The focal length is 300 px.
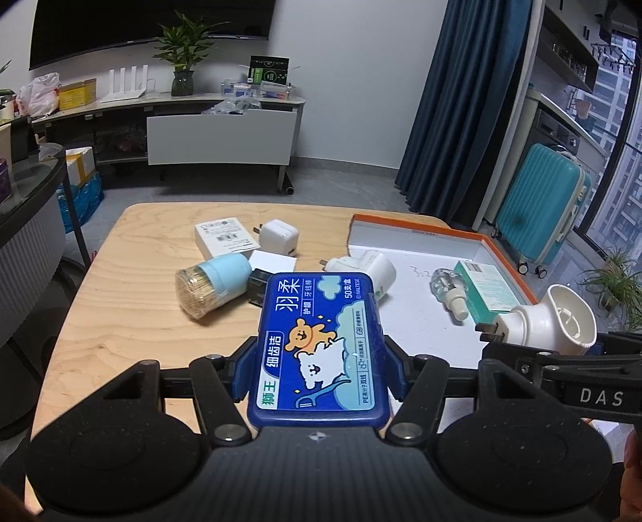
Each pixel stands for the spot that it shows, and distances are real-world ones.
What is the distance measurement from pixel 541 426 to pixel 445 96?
157.8cm

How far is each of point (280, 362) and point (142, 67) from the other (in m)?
1.642

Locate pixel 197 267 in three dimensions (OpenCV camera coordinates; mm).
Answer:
(-113, -7, 263)

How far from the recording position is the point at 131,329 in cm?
24.7

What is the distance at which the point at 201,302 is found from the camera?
25.3 centimetres

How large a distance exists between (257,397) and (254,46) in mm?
1623

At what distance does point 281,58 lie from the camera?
1.174 m

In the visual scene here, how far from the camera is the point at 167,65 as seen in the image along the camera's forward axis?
107.8 cm

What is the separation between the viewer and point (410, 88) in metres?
1.440

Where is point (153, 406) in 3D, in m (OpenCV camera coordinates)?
(-0.043, 0.034, 0.063)

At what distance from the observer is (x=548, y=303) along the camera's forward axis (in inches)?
5.74

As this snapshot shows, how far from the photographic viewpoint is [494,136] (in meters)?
1.053

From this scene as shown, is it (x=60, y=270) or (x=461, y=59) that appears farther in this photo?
(x=461, y=59)

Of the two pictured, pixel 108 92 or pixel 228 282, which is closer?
pixel 228 282

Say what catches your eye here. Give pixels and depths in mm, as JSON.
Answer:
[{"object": "light blue cap", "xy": [230, 273], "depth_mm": 275}, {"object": "wooden table", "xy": [120, 281], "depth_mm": 290}, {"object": "blue dental floss pick box", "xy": [318, 345], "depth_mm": 131}]

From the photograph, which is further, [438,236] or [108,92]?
[108,92]

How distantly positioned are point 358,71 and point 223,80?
71.3 cm

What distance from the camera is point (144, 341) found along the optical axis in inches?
9.50
